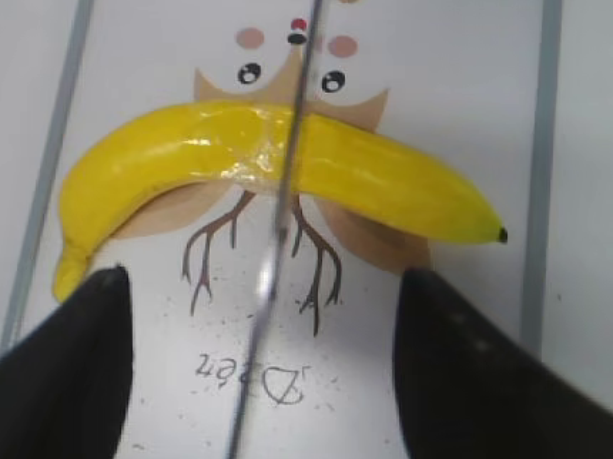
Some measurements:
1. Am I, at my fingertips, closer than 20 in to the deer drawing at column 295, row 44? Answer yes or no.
yes
